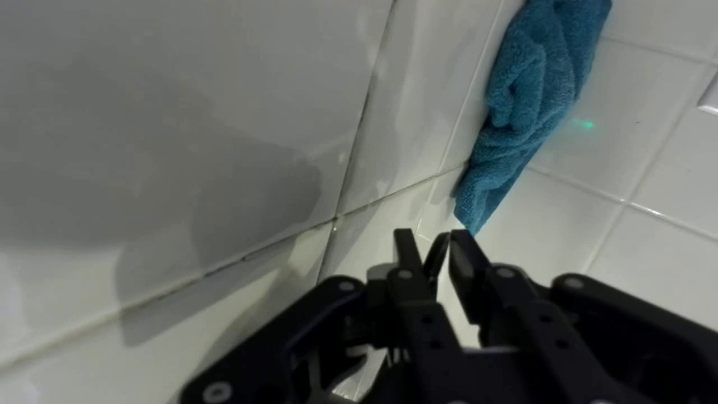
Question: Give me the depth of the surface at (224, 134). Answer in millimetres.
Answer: 95

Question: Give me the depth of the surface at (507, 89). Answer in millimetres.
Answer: 250

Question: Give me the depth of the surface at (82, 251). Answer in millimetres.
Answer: 78

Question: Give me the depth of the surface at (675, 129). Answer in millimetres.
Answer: 299

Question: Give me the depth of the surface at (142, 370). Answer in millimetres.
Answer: 106

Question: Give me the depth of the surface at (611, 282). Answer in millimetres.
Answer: 345

